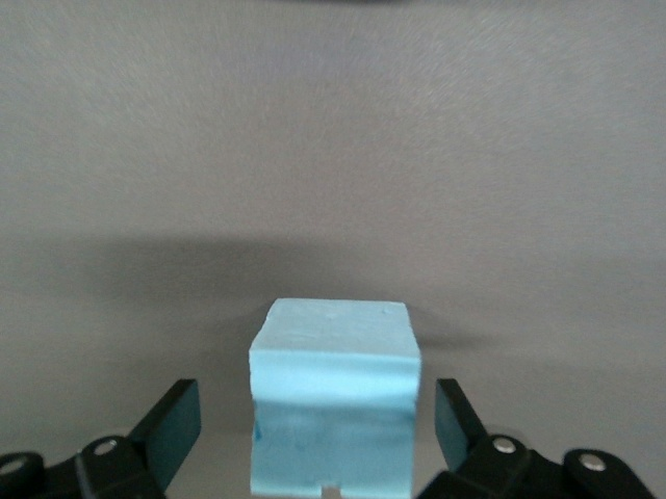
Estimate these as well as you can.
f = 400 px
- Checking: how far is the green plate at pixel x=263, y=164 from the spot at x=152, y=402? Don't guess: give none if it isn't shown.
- none
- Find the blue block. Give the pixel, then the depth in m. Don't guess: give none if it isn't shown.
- x=335, y=412, 0.137 meters
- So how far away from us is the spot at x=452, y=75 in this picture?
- 0.179 meters
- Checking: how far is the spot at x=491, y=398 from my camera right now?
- 0.208 meters
